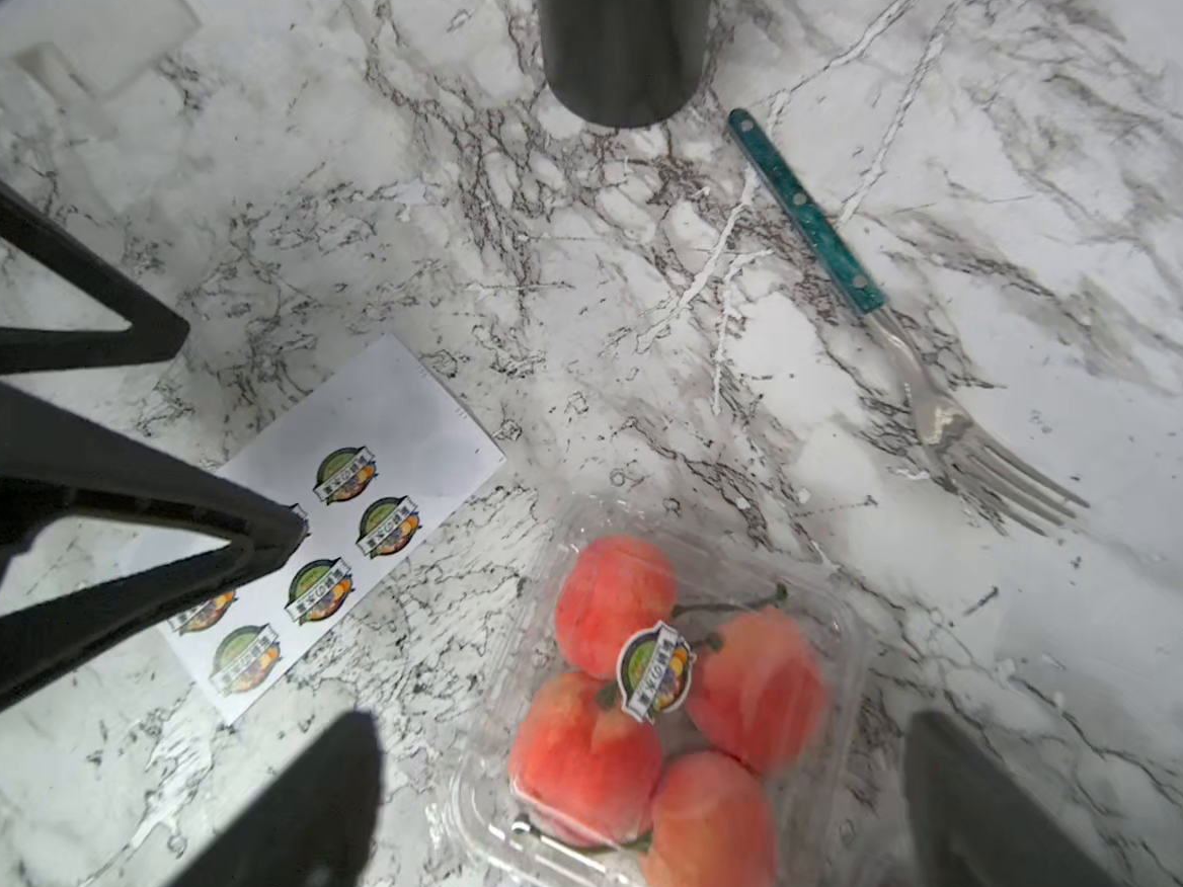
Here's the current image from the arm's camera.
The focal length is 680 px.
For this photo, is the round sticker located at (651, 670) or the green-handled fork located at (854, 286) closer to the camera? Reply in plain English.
The round sticker is nearer the lens.
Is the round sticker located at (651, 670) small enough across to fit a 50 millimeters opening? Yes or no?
Yes
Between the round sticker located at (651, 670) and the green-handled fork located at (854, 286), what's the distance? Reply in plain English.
Best guess: 174 millimeters.
